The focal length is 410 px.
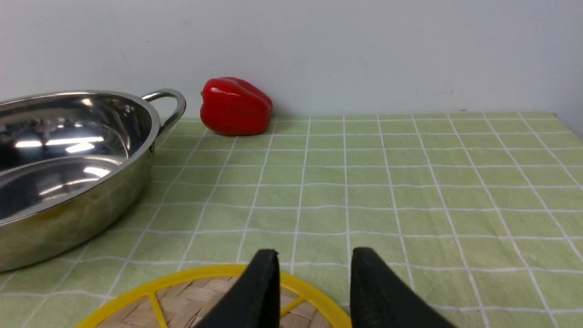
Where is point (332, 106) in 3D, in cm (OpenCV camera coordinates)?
(4.7, -9.3, 59.0)

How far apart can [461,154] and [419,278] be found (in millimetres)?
214

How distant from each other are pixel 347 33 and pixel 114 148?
329 mm

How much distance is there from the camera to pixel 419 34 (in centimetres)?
52.4

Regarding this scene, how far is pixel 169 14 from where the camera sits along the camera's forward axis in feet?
1.745

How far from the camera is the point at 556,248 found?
34.7cm

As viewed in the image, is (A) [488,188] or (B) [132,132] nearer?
(A) [488,188]

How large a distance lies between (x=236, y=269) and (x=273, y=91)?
318 millimetres

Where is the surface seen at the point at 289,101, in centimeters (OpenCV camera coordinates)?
(-1.5, -10.0, 59.1)

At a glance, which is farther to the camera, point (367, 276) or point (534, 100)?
point (534, 100)

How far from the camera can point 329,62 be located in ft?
1.814

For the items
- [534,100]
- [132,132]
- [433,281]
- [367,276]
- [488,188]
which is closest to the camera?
[367,276]

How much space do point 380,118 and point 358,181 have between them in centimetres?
16.3

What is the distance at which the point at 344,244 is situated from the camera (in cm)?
36.5

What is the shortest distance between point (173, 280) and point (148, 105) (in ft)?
0.742

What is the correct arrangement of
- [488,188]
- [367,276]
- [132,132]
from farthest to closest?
[132,132] > [488,188] > [367,276]

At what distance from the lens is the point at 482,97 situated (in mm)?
568

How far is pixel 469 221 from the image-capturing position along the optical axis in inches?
15.05

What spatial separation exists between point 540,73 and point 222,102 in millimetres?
415

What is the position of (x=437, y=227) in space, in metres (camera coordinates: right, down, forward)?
(0.125, 0.051, 0.378)

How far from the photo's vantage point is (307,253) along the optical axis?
359 mm

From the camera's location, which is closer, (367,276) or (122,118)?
(367,276)

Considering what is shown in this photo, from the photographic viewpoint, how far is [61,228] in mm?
352
